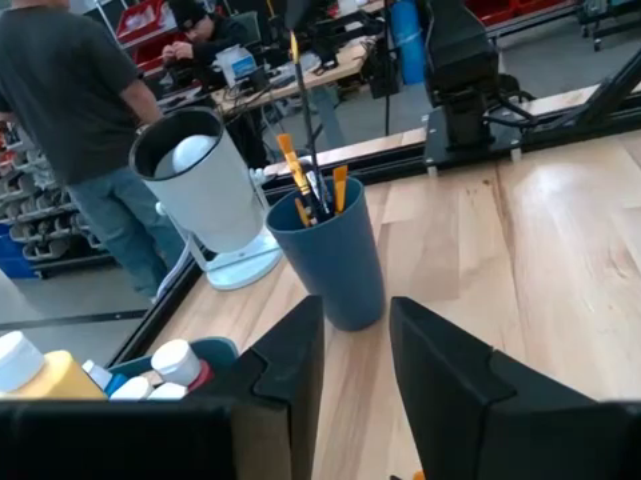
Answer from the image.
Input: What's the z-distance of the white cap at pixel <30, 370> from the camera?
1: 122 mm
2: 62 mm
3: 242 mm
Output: 3: 242 mm
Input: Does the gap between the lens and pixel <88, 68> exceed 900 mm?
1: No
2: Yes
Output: 2: Yes
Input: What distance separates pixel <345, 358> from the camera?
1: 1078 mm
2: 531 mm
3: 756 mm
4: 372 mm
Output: 4: 372 mm
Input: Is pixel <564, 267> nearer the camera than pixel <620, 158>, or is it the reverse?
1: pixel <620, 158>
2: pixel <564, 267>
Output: 2: pixel <564, 267>
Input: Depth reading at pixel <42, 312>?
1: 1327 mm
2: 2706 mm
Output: 2: 2706 mm
